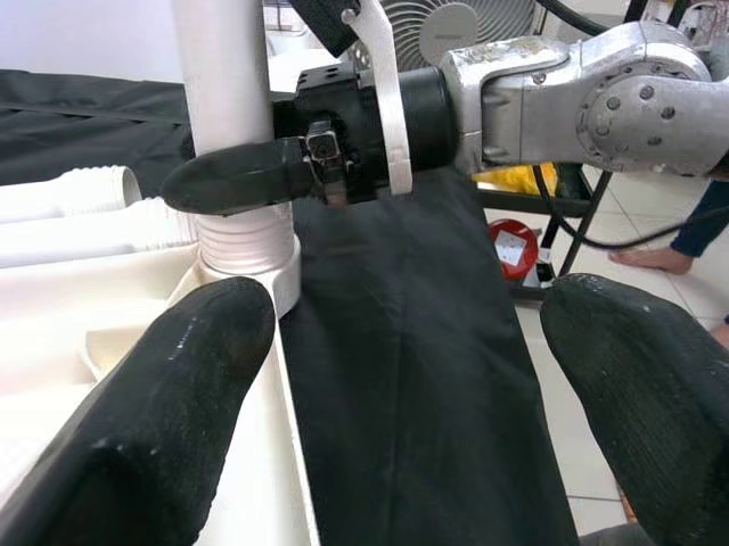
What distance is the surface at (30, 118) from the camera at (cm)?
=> 46.0 cm.
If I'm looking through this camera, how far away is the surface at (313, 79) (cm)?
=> 22.4 cm.
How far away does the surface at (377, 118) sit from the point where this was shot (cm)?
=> 20.8 cm.
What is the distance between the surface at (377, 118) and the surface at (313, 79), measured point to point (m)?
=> 0.043 m.
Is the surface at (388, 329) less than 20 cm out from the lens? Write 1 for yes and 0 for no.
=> 0
